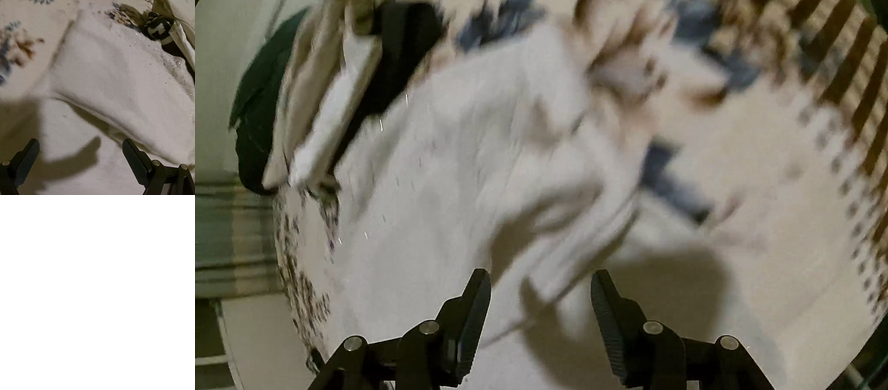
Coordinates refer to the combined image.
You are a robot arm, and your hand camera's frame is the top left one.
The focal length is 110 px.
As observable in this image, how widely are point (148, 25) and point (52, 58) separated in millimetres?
275

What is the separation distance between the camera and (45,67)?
5.77 inches

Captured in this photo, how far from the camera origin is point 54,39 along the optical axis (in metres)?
0.16

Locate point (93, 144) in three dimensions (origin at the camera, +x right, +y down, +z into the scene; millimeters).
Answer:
(-4, 61, 140)

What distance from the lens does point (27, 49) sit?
5.63 inches

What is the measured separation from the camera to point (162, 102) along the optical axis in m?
0.21

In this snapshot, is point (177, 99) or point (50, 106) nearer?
point (50, 106)

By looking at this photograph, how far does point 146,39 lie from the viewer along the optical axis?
8.49 inches

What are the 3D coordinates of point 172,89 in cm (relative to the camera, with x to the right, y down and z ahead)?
(18.1, -2.2, 22.8)

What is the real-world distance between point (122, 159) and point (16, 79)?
0.19m

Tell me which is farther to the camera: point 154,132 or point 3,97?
point 154,132

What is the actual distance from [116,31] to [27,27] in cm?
17.5

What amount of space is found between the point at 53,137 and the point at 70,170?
5.1 centimetres

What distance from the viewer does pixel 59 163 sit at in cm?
11.9

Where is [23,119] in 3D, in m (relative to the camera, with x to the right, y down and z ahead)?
(-0.094, 0.027, 0.118)

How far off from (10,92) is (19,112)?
33 mm

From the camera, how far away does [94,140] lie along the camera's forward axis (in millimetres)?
141

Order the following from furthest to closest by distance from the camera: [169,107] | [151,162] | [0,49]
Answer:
[169,107], [0,49], [151,162]

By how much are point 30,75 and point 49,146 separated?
101 mm

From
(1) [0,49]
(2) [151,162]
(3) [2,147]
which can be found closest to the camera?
(2) [151,162]

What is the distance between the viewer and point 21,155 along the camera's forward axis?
0.210 ft

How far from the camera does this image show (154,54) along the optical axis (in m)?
0.22

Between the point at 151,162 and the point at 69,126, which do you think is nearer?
the point at 151,162
